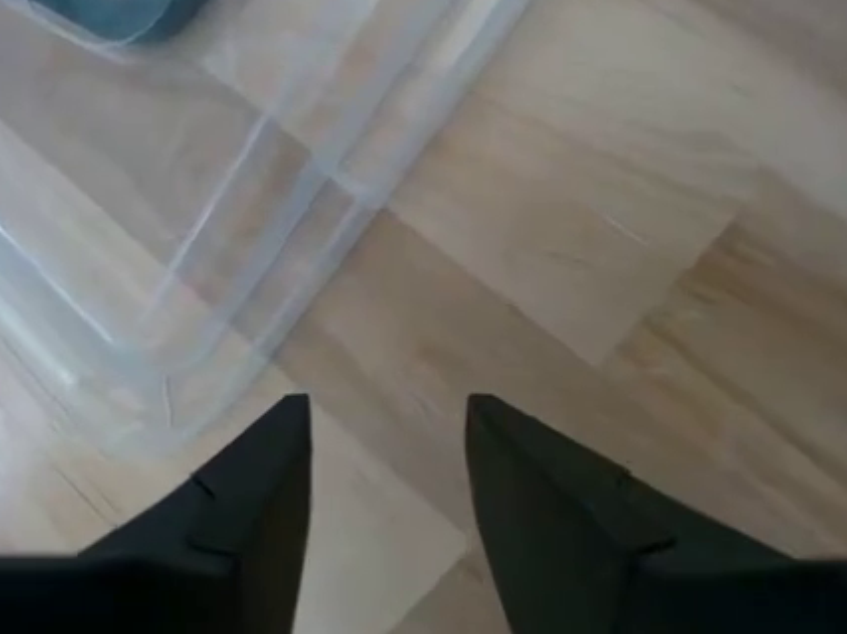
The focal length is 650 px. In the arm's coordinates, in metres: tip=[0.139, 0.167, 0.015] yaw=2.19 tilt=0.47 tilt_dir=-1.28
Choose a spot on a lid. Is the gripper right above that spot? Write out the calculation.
Lid: at (102, 213)
Where the gripper would land: (449, 377)
Error right in the picture ≈ -0.091 m
Error up in the picture ≈ 0.031 m
Picture right, in the arm's axes = (cos(yaw), sin(yaw)) = (cos(2.19), sin(2.19)) = (-0.580, 0.814)
Picture up, in the arm's axes = (-sin(yaw), cos(yaw)) = (-0.814, -0.580)
Move = error right · picture right + error up · picture up = -0.091 · (-0.580, 0.814) + 0.031 · (-0.814, -0.580) = (0.028, -0.092) m
New position = tip + move = (0.139, 0.167) + (0.028, -0.092) = (0.167, 0.075) m
Length of the move = √(0.028² + (-0.092)²) = 0.096 m
Lined up (within 0.02 m)? 0.096 ≥ 0.02, so no
